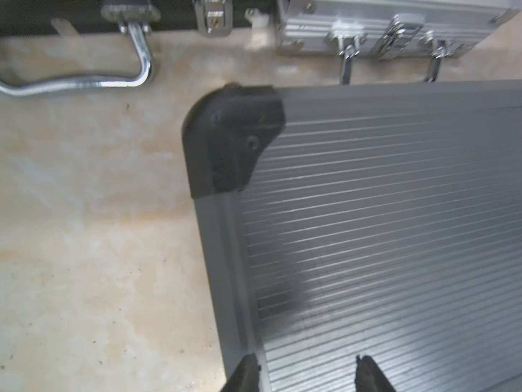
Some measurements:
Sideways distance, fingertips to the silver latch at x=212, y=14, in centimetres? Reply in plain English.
6.0 cm left to line up with the silver latch at x=212, y=14.
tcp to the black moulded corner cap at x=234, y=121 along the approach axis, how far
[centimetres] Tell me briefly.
Around 5.3 cm forward.
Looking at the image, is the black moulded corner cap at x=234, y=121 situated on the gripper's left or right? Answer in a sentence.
I'd say left.
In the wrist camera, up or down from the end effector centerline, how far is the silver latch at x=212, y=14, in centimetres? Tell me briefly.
Around 13.4 cm up, I think.
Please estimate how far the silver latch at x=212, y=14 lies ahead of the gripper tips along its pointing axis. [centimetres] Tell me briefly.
15.4 cm ahead.
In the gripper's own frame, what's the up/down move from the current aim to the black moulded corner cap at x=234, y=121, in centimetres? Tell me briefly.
Should be 7.6 cm up.
